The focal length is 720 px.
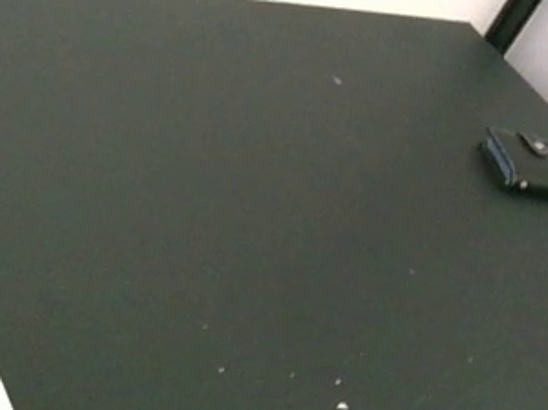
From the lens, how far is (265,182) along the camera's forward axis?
0.577 metres

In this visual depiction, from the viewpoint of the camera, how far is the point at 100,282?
44.5cm

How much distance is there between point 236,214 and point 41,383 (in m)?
0.204

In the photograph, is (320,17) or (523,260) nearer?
(523,260)

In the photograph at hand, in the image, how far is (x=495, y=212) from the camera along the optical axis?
66.9 cm

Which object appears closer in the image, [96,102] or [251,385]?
[251,385]

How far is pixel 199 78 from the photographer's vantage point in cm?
65.1

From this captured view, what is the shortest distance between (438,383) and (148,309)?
202mm

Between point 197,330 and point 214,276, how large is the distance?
0.159 ft

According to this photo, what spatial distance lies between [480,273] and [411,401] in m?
0.166

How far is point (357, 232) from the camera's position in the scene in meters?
0.573

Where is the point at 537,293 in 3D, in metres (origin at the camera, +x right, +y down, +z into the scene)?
(0.219, 0.074, 0.603)

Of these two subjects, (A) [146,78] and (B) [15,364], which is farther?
(A) [146,78]

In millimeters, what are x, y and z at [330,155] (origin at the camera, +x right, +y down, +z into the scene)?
(49, -43, 636)

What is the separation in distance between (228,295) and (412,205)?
221mm

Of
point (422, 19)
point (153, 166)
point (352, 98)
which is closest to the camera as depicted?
point (153, 166)

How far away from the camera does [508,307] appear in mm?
574

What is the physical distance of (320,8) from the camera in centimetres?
85.2

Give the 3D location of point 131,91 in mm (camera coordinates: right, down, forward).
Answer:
(-118, -94, 600)

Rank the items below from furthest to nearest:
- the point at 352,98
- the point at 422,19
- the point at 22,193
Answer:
the point at 422,19, the point at 352,98, the point at 22,193

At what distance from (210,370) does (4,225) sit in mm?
159

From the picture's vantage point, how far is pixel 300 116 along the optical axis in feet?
2.187

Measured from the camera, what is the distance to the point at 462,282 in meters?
0.577
